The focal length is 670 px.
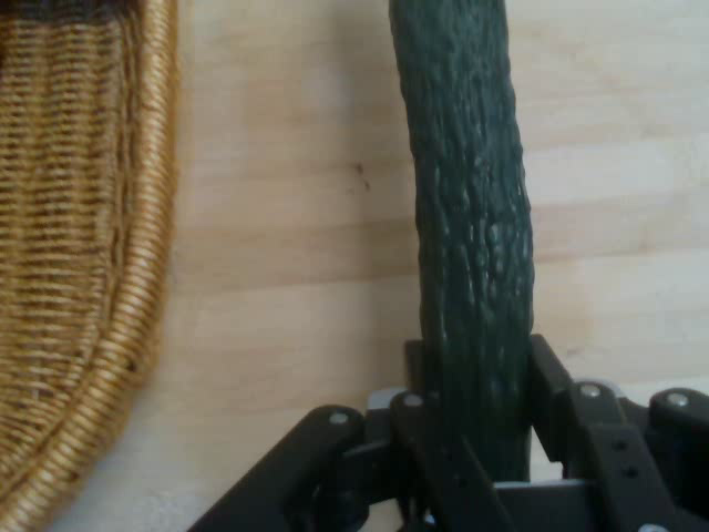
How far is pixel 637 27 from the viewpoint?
0.29m

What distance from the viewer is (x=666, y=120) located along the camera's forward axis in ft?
0.89

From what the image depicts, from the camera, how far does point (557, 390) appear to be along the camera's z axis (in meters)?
0.14

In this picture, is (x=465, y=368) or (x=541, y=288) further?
(x=541, y=288)

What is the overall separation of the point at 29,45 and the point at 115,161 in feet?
0.25

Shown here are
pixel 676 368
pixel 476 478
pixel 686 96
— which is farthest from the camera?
pixel 686 96

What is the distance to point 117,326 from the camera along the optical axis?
229mm

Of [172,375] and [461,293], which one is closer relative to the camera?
[461,293]

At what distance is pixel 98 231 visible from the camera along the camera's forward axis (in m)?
0.27

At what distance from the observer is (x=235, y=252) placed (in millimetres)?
266

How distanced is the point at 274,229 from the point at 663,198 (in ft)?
0.50

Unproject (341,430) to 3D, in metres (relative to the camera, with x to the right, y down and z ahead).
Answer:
(-0.003, 0.032, 0.129)

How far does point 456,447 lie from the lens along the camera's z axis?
11.4cm

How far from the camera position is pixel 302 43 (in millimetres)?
294

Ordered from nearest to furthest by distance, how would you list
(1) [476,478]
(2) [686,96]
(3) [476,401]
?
(1) [476,478] → (3) [476,401] → (2) [686,96]

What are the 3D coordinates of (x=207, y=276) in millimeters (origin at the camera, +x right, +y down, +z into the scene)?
(-58, 4, 264)

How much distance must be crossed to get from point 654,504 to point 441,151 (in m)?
0.10

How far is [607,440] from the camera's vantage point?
0.11 metres

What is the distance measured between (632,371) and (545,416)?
0.351 feet

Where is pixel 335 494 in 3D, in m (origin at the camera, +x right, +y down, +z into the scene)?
(-0.004, 0.044, 0.128)

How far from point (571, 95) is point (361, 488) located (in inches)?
8.07

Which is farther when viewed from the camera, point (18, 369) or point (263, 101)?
point (263, 101)

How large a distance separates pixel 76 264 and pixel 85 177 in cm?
3.8
